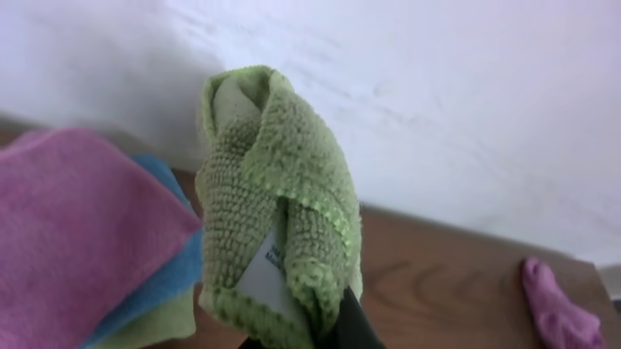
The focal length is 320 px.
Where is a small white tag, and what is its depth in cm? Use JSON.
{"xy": [262, 284], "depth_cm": 6.7}
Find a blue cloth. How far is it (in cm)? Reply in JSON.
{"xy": [178, 275], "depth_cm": 24.1}
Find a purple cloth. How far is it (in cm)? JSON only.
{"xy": [568, 325], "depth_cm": 60.3}
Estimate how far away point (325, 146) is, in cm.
9.1
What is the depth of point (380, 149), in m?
0.399
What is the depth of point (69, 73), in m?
0.271
